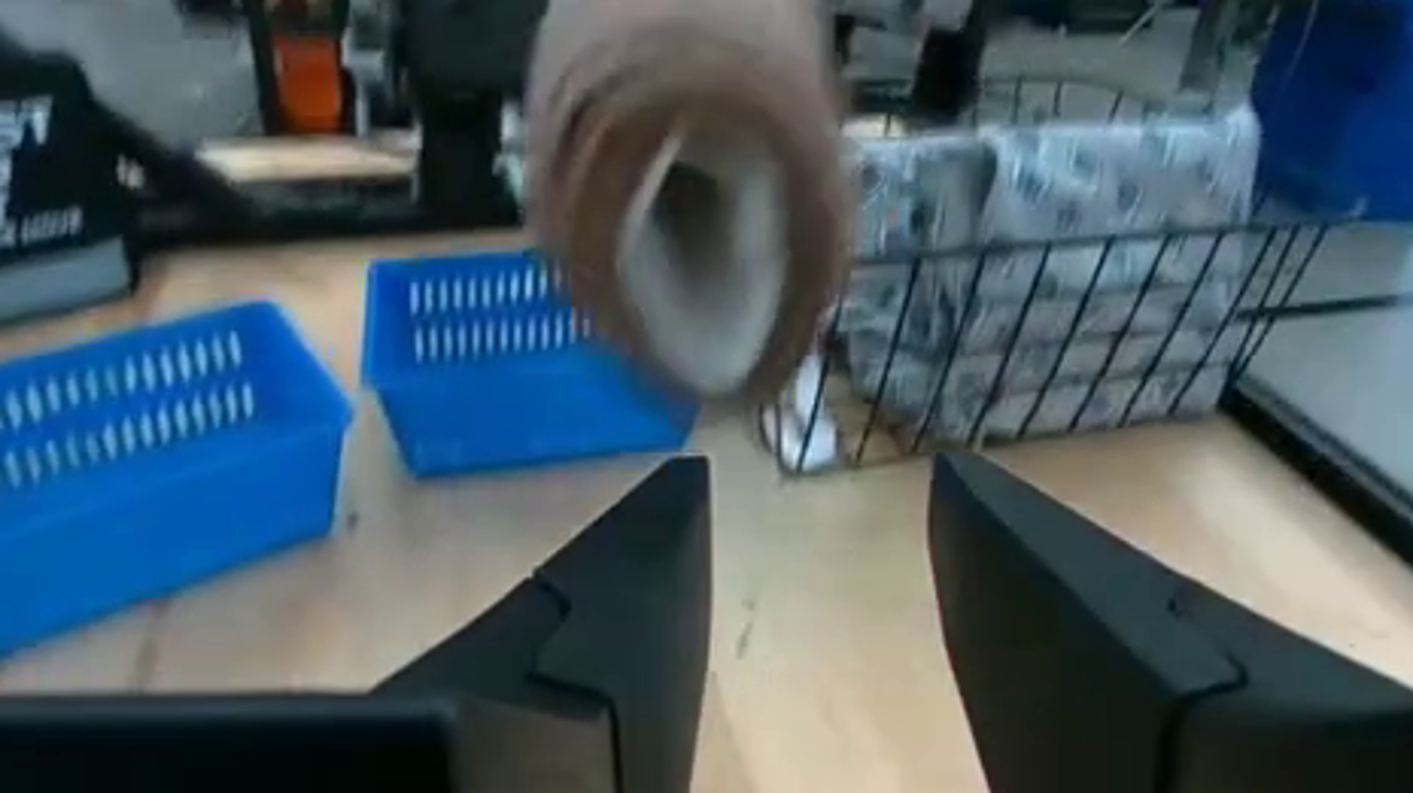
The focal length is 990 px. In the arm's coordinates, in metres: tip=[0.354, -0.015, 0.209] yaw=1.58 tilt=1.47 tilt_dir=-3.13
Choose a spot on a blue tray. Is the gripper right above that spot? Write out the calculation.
Blue tray: at (65, 533)
Where the gripper would land: below the picture
Gap right in the picture ≈ -0.221 m
Gap up in the picture ≈ 0.162 m
Picture right, in the arm's axes = (cos(yaw), sin(yaw)) = (cos(1.58), sin(1.58)) = (-0.009, 1.000)
Picture up, in the arm's axes = (-sin(yaw), cos(yaw)) = (-1.000, -0.009)
Move = gap right × picture right + gap up × picture up = -0.221 × (-0.009, 1.000) + 0.162 × (-1.000, -0.009) = (-0.160, -0.222) m
Goal = tip + move = (0.354, -0.015) + (-0.160, -0.222) = (0.194, -0.237) m
Distance to move = √((-0.160)² + (-0.222)²) = 0.274 m
Lined up (within 0.02 m)? 0.274 ≥ 0.02, so no
